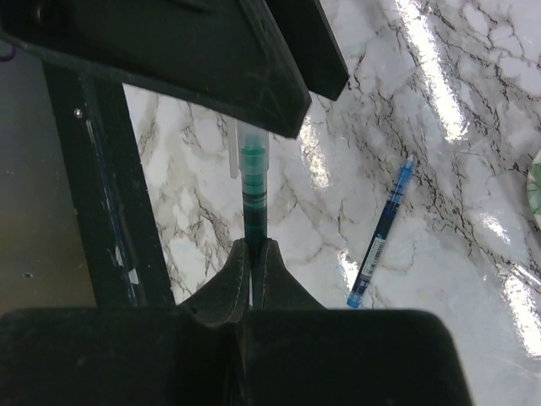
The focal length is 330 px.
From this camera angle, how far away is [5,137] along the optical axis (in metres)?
0.471

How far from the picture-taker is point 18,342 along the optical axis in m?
0.032

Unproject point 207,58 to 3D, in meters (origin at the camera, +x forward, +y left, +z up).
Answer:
(0.084, 0.017, 0.037)

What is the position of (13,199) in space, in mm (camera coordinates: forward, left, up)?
(467, 368, 8)

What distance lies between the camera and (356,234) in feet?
0.836

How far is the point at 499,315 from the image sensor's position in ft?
0.706

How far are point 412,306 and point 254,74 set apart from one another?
0.216 meters

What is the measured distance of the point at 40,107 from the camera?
0.429 m

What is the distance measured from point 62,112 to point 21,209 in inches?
6.26

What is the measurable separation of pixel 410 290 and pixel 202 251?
0.188 m

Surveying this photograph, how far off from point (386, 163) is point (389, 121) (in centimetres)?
3.1

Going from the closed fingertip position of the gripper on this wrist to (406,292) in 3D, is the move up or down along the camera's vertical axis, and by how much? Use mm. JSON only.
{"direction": "down", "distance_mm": 44}

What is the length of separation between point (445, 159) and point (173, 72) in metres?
0.199

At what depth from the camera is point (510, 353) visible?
21.3cm

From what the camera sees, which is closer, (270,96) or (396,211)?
(270,96)

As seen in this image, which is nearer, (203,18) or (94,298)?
(203,18)

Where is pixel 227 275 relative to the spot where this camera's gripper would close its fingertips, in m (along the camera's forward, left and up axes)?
(-0.047, 0.008, -0.002)

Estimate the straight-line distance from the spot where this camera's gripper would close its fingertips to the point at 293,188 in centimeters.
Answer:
13.4

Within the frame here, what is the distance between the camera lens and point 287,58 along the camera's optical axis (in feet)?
0.267

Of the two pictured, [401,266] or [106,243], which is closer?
[401,266]

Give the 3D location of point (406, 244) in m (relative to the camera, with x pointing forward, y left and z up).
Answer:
(0.239, -0.096, -0.029)

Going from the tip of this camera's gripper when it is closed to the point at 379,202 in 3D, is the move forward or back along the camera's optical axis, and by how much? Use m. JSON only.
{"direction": "forward", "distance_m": 0.097}

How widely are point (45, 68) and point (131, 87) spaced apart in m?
0.160

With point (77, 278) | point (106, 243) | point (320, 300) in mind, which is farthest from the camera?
point (77, 278)

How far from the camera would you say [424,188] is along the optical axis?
0.761 ft

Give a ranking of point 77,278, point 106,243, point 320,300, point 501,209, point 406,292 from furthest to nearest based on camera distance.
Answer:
1. point 77,278
2. point 106,243
3. point 320,300
4. point 406,292
5. point 501,209

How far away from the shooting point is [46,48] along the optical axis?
84 mm
